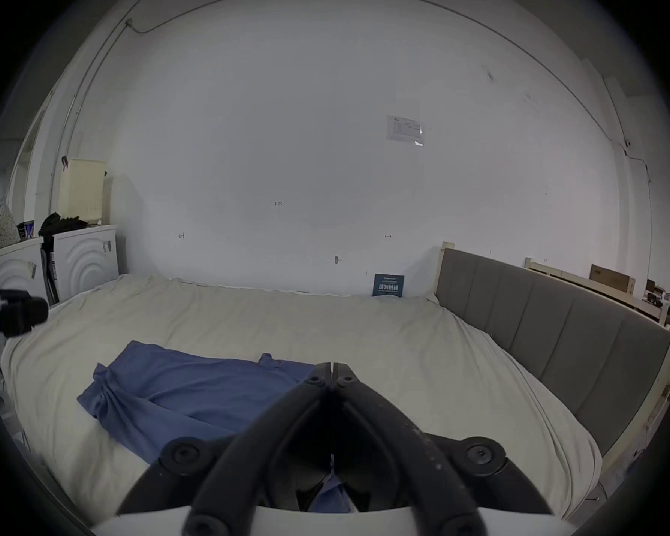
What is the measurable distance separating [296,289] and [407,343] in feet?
2.36

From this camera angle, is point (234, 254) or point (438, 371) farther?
point (234, 254)

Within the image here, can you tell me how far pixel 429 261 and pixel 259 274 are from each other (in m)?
0.99

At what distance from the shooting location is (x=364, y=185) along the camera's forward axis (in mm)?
1084

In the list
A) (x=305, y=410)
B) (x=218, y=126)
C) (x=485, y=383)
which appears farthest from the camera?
(x=218, y=126)

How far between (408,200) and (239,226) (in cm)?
95.4

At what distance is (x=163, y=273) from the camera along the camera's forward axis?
113.9 cm

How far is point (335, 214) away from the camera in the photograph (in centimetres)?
111.2

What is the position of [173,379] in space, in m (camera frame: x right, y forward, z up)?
(-0.382, 0.361, -0.259)

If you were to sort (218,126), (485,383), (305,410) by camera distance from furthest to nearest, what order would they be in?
(218,126) > (485,383) > (305,410)

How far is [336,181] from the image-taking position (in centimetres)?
107.6

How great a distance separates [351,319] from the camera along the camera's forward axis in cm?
81.6

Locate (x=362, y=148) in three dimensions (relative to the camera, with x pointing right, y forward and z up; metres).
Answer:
(0.147, 1.040, 0.653)

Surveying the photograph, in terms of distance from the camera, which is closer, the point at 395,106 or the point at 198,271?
the point at 395,106

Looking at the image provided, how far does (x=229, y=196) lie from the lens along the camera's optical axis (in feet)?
3.50

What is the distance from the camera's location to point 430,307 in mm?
972

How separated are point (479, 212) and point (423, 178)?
438mm

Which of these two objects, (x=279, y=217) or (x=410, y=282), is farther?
(x=410, y=282)

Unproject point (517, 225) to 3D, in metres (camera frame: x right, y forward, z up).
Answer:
(1.300, 1.136, 0.310)

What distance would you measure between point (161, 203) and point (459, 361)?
173.6 centimetres

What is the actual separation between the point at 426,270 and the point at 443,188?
50.1 centimetres

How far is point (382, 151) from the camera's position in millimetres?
1047

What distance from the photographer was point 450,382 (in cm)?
44.2
